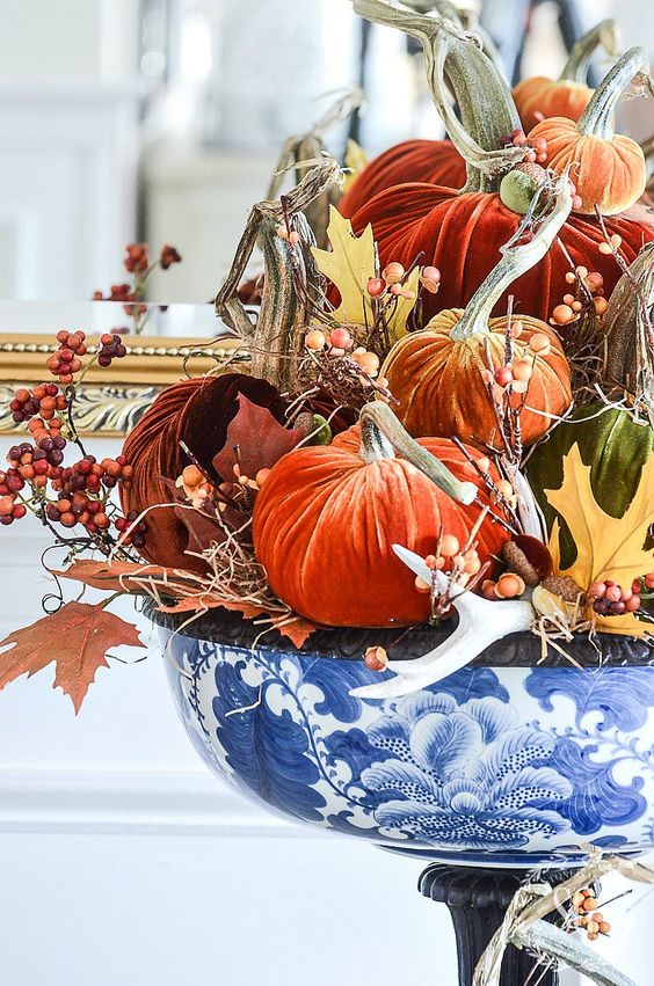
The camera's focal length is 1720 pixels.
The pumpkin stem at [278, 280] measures 0.049 m across.
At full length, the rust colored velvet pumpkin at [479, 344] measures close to 0.150 m.
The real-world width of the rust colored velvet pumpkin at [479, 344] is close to 0.083 m.
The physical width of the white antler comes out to 0.066 m.
